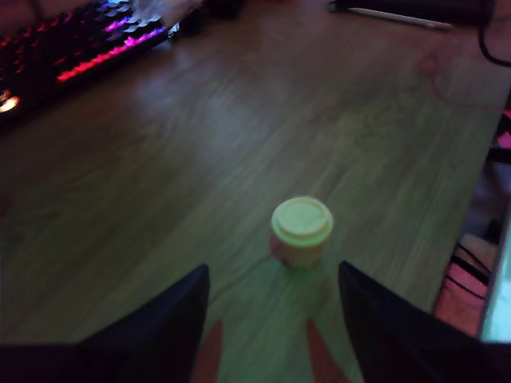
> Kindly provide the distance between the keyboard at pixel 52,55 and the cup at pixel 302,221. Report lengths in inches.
About 14.3 inches, straight-line.
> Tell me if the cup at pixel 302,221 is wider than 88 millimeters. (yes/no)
no
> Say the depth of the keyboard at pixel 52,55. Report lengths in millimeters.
406 millimeters, roughly.
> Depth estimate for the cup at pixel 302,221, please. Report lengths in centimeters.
Its depth is about 21.7 centimeters.
